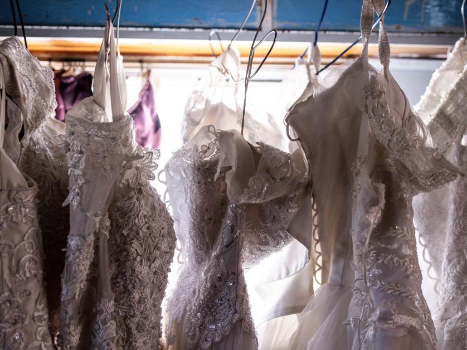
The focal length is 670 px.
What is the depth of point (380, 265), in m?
1.358
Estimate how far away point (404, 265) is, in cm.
134.6
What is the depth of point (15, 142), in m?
1.317
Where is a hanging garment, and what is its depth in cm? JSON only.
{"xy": [437, 198], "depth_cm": 161.4}
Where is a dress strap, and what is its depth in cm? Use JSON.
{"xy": [103, 74], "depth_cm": 136.4}
